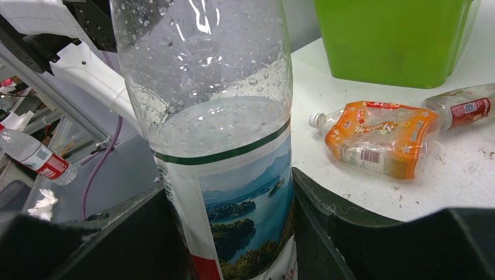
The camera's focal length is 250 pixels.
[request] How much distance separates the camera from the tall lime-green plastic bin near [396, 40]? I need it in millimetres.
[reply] about 442 mm
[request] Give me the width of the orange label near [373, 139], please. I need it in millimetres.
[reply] about 133 mm
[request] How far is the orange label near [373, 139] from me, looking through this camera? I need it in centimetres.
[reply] about 38.0 cm
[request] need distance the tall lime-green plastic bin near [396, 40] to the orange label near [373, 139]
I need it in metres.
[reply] about 0.199 m
